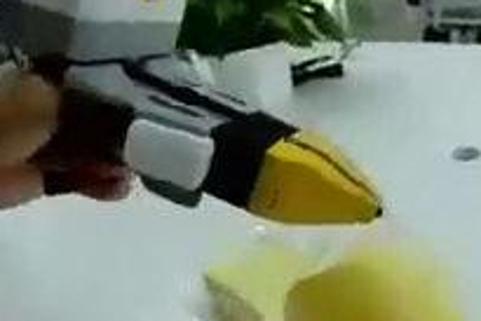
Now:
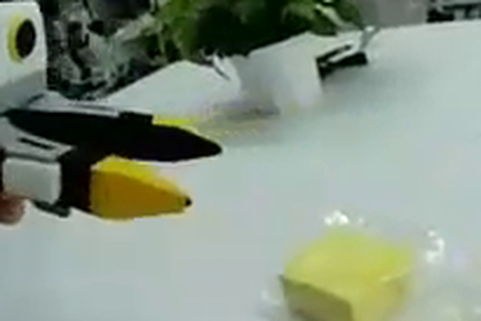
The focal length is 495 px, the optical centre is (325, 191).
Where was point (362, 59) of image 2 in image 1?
[338, 71]
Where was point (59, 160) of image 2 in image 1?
moved
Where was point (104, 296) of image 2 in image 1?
[53, 275]
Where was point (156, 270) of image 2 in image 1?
[103, 257]
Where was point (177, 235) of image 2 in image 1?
[129, 225]
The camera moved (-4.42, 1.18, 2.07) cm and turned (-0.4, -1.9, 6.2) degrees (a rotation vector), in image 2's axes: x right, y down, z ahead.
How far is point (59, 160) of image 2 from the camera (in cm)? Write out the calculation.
Match in image 1: it moved, so can't triangulate
Depth by eye ≈ 21.7 cm
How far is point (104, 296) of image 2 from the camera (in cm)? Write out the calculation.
Match in image 1: (53, 275)
Lens distortion: too large to triangulate
Depth by eye ≈ 51.2 cm
